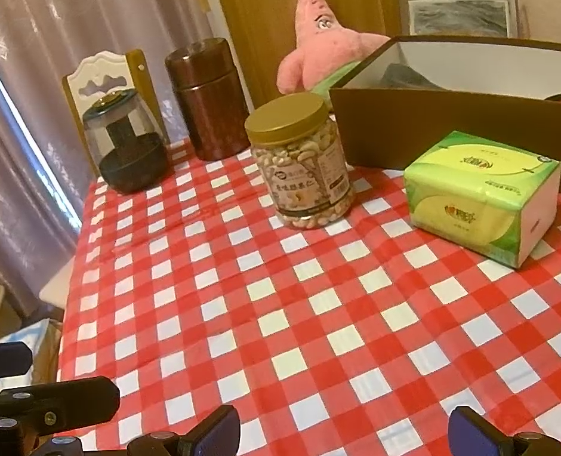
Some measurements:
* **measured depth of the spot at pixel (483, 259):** 41.3cm
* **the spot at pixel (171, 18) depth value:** 149.6cm
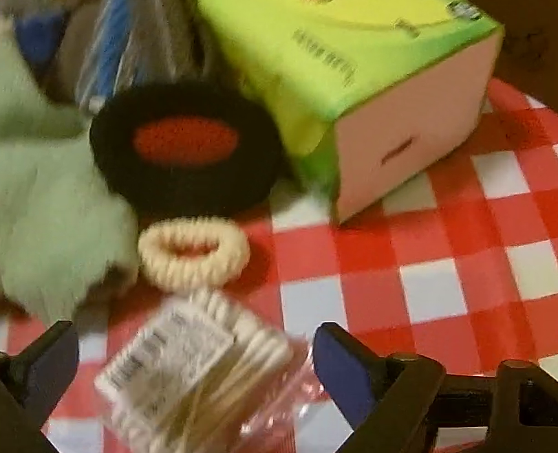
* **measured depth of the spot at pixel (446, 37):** 18.9cm
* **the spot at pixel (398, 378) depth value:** 9.7cm
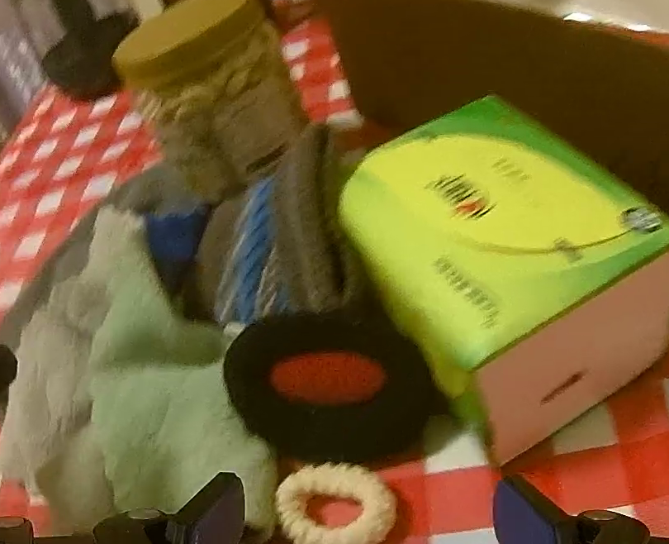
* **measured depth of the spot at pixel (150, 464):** 25.7cm
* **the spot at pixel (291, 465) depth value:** 26.5cm
